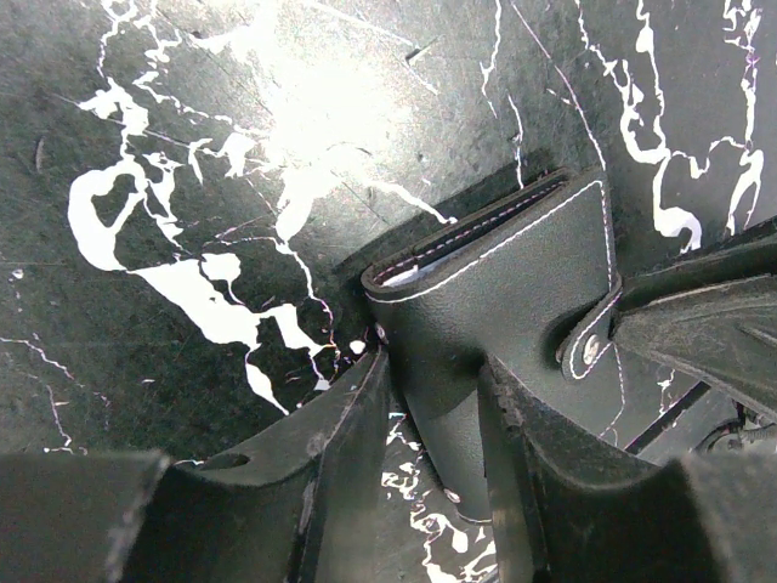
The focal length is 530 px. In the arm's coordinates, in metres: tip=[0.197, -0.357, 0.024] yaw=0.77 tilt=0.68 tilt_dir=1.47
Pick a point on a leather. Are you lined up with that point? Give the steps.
Leather: pixel (506, 278)
Where the gripper would land if it went straight down: (430, 359)
Gap right in the picture ≈ 0.017 m
Gap up in the picture ≈ 0.025 m
Picture right, in the arm's axes = (cos(yaw), sin(yaw)) = (cos(0.77), sin(0.77)) = (0.718, 0.696)
Picture up, in the arm's axes = (-sin(yaw), cos(yaw)) = (-0.696, 0.718)
Move = gap right × picture right + gap up × picture up = 0.017 × (0.718, 0.696) + 0.025 × (-0.696, 0.718) = (-0.005, 0.030) m
Target = tip + move = (0.197, -0.357) + (-0.005, 0.030) = (0.192, -0.327) m
Length of the move = √((-0.005)² + 0.030²) = 0.030 m
Lined up (within 0.02 m)? 0.030 ≥ 0.02, so no
